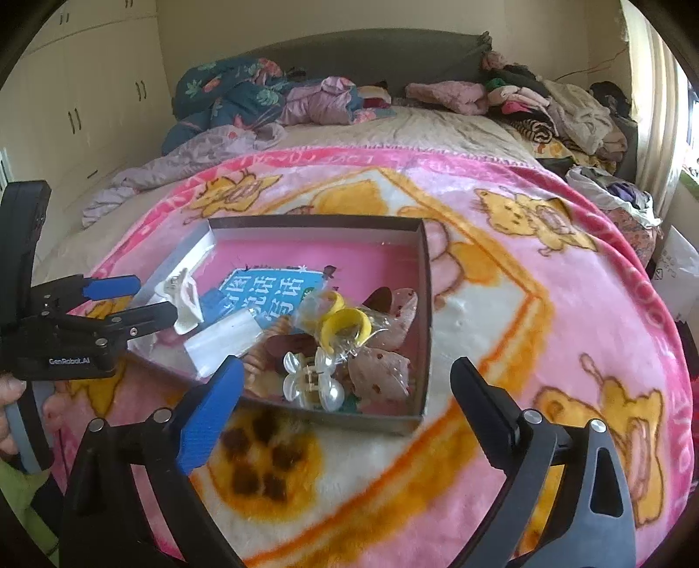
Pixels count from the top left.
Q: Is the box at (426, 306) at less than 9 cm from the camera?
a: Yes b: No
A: b
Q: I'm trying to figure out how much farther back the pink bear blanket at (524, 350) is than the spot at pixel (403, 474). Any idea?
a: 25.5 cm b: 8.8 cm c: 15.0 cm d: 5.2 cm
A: d
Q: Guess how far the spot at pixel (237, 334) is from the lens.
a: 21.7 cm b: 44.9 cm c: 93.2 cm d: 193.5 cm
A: a
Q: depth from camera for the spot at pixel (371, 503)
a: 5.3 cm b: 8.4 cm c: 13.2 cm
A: c
